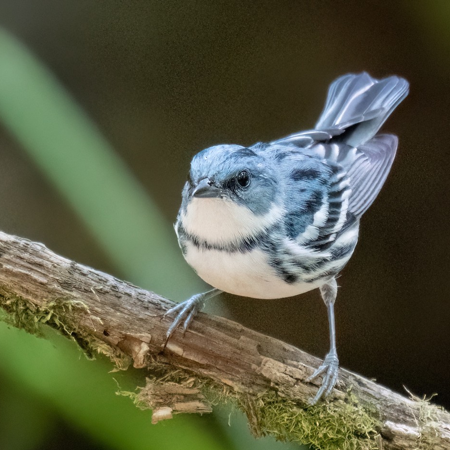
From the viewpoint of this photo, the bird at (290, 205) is 5.7 inches away.
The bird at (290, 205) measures 1.6 inches across.
